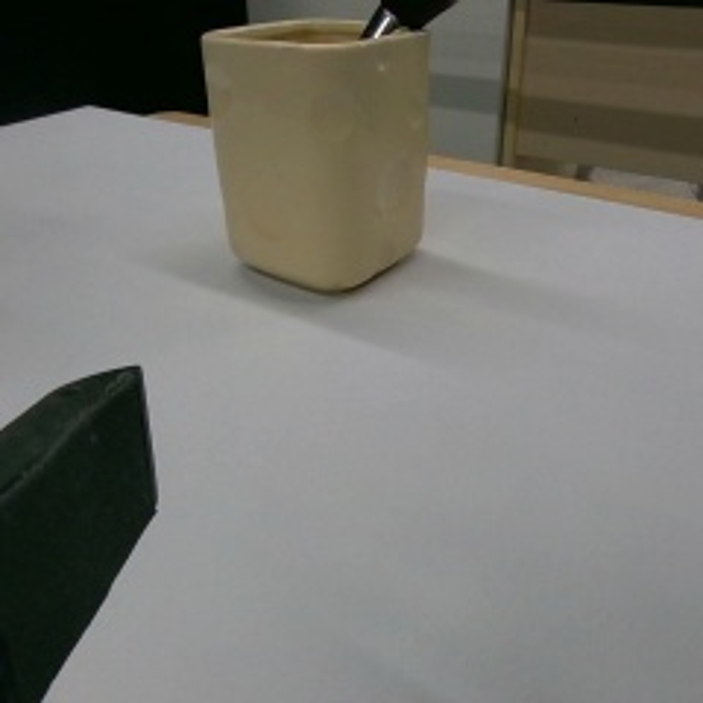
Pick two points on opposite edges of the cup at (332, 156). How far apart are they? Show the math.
True size ≈ 9.5 cm
Edges: (218, 156), (423, 156)
Apparent size = 423 - 218 = 205 px
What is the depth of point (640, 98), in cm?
134.4
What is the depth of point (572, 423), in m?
0.225
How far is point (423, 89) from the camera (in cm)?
28.9
